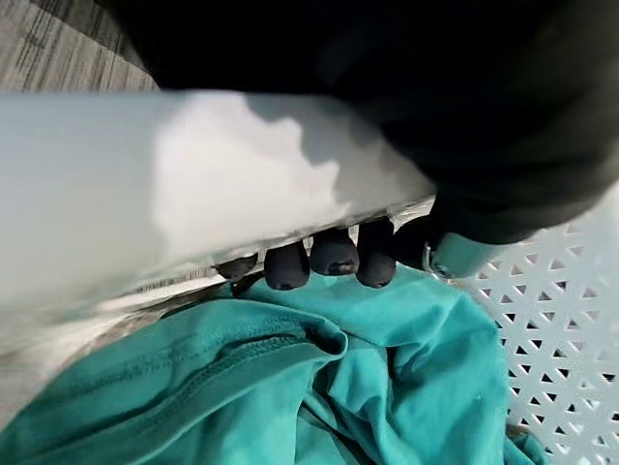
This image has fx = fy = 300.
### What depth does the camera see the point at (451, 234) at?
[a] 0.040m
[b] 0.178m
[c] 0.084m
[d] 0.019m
[c] 0.084m

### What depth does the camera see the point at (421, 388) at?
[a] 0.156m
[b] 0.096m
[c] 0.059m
[a] 0.156m

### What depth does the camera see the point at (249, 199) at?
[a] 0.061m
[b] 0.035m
[a] 0.061m

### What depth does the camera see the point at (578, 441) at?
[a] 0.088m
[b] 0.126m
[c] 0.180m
[c] 0.180m

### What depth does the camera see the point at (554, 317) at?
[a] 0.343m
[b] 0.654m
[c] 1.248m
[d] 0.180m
[d] 0.180m

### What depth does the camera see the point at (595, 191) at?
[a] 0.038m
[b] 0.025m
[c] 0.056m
[c] 0.056m

